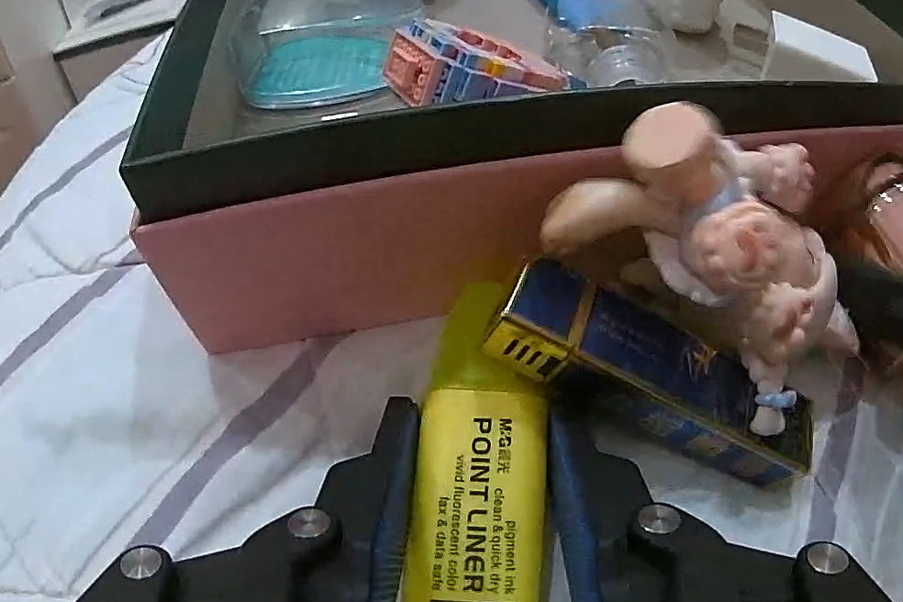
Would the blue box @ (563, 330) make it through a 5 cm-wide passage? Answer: Yep
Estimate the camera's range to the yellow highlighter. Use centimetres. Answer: 9 cm
